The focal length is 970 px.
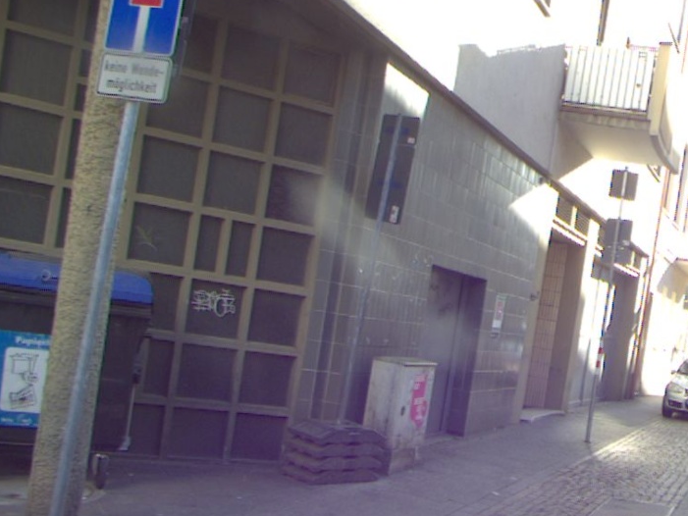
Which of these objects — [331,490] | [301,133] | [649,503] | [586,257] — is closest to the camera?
[331,490]

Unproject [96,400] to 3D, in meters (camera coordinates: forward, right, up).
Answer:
(5.80, -1.34, -0.78)

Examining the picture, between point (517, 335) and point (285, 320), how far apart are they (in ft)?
18.8

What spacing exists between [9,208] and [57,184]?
0.37m

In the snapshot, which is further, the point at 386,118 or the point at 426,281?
the point at 426,281

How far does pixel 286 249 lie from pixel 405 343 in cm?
187

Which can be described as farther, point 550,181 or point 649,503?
point 550,181

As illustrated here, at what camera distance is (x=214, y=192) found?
8.35 metres

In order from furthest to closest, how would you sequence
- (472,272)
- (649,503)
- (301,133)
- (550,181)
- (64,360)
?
(550,181), (472,272), (649,503), (301,133), (64,360)

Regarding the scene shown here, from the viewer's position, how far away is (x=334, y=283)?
28.4 ft

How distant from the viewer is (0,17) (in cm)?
782

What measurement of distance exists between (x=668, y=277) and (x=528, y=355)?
48.8ft

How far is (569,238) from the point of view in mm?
15774

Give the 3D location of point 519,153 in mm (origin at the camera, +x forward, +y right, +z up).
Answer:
(12218, 2220, 1280)

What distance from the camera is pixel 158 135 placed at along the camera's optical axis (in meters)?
8.15

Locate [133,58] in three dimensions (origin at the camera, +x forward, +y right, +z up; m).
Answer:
(5.44, -1.02, 0.97)

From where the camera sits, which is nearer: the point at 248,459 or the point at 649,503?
the point at 248,459

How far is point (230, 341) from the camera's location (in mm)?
8384

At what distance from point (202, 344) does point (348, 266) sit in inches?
54.1

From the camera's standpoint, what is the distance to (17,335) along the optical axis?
676 cm

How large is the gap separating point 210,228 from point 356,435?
202 centimetres

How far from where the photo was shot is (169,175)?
822 centimetres

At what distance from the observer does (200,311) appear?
8.31 meters
